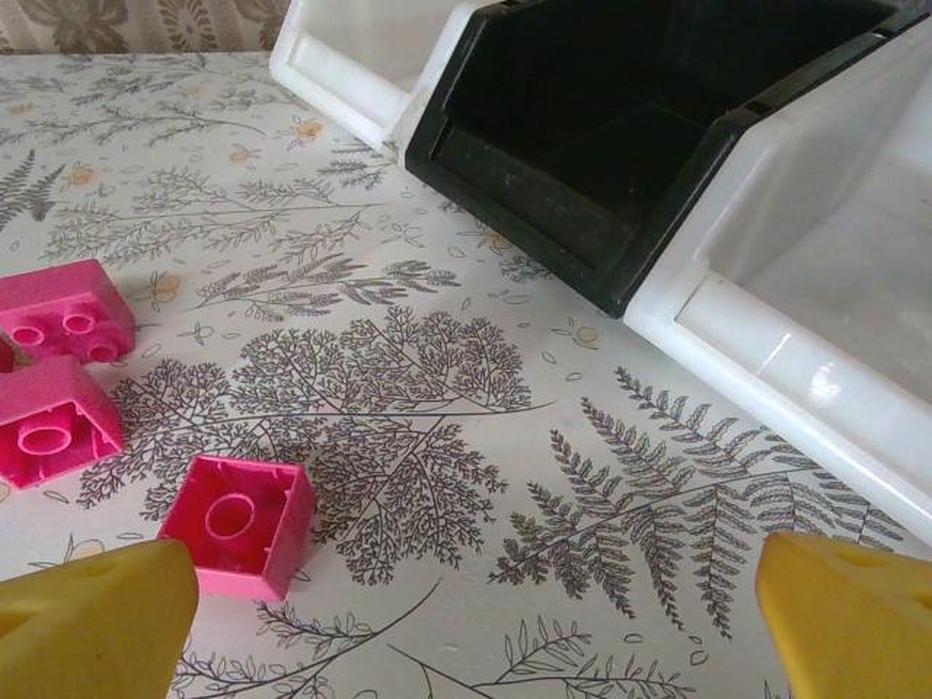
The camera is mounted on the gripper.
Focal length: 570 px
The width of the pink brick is 0.038 m.
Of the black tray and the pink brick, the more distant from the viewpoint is the black tray.
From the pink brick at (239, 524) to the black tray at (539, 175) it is 0.151 m.
